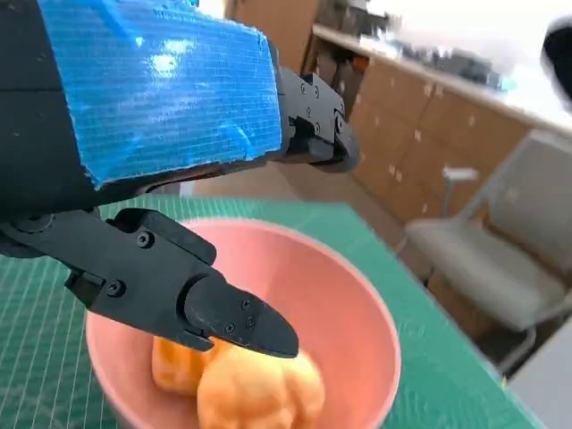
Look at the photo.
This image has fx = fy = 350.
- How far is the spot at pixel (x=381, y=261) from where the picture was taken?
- 48 centimetres
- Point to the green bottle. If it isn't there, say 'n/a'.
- n/a
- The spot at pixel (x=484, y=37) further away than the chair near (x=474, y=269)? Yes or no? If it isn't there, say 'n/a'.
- Yes
